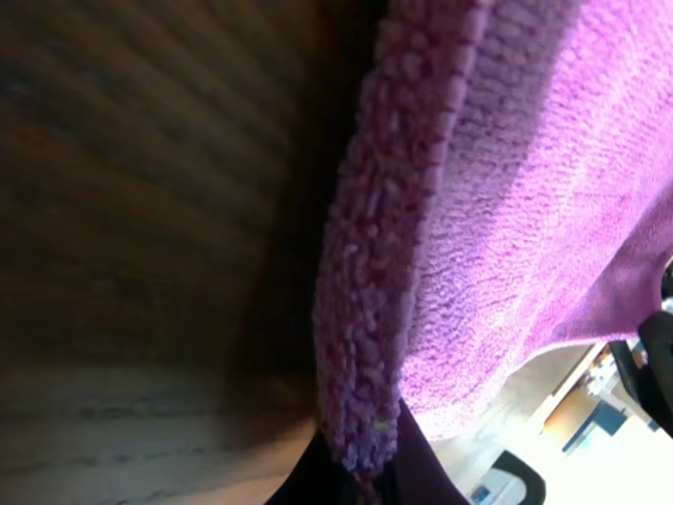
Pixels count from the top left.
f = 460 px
Guess how far pixel x=630, y=46 is from the lens.
0.092 m
Along the viewing direction, how far away is pixel x=612, y=420?
1.449 m
distance from camera to pixel x=470, y=279?
0.101 m
Is the distance from the camera to pixel x=644, y=316 smaller than the distance from the camera to pixel x=487, y=206?
no
From where this photo was taken, how far away is pixel x=32, y=285?
0.039 m
In this picture, how far from the camera is pixel x=83, y=324?
0.045 m
Please compute the straight-line distance between pixel x=83, y=324 and pixel x=612, y=420.
1.779 m
